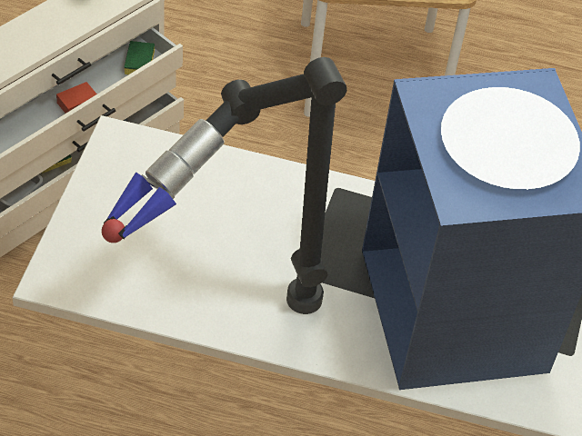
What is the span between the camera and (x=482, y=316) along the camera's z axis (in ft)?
7.798

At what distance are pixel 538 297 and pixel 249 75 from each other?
5.992 ft

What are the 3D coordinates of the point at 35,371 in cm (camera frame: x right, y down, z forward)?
(-61.7, 36.9, 330.4)

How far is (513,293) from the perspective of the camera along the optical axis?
234.0 cm

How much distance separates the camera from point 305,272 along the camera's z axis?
8.259 ft

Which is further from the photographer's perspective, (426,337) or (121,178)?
(121,178)

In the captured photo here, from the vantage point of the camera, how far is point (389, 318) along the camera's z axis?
8.572 ft

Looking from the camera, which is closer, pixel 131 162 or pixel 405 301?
pixel 405 301

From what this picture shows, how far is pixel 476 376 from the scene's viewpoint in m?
2.529

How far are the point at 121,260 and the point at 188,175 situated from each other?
433mm

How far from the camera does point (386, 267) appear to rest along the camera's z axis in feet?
8.831

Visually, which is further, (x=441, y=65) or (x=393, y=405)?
(x=441, y=65)

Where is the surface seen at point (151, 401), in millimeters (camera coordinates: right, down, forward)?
(-333, 440, 3274)

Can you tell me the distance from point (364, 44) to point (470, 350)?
72.83 inches

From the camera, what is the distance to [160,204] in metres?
2.253

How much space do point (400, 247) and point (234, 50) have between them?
1.782 metres

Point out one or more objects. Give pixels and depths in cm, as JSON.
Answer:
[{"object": "plate", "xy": [510, 138], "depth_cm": 228.4}]

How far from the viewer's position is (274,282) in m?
2.654
